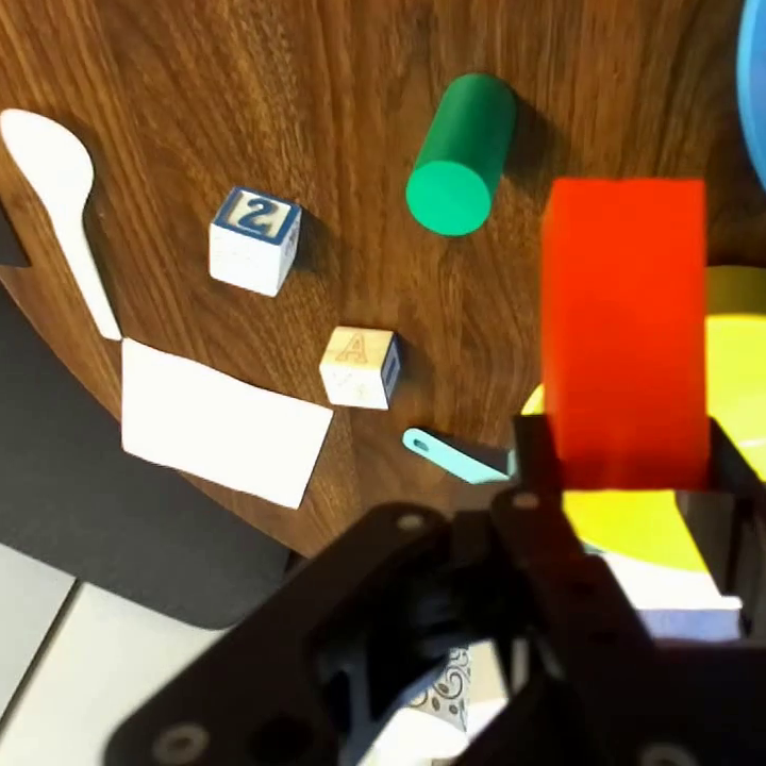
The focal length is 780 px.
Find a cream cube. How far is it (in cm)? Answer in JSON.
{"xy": [360, 368], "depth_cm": 37.8}
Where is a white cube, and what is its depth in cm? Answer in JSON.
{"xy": [253, 244], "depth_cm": 32.6}
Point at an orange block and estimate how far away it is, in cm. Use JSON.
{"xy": [625, 330], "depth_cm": 15.3}
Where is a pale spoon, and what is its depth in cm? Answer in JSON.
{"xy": [64, 192], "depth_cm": 35.1}
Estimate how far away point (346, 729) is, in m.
0.098
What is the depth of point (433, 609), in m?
0.117
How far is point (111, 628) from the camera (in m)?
1.602
